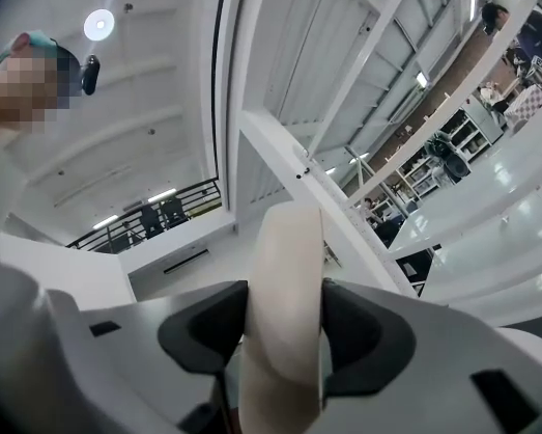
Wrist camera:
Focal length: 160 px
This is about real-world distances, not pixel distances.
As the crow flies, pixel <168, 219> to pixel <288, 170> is 3.586 m.
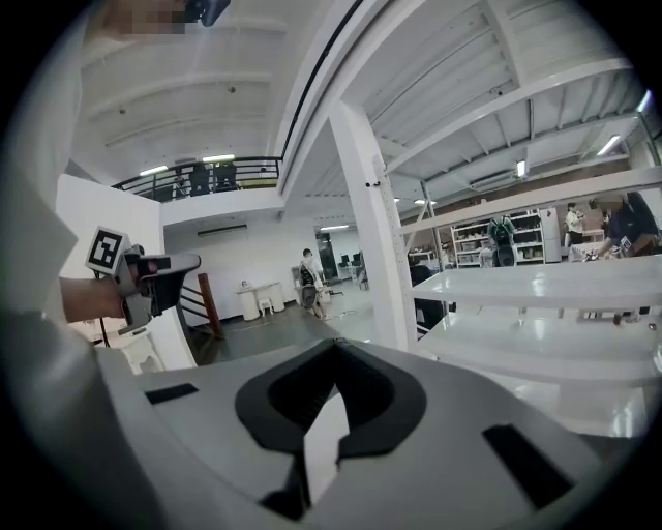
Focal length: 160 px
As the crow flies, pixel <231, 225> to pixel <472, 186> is 6.722 m.
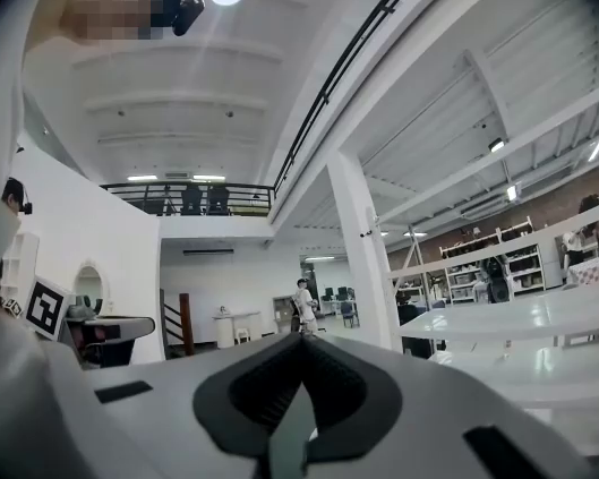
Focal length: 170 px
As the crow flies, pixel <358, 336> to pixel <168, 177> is 8.298 m.
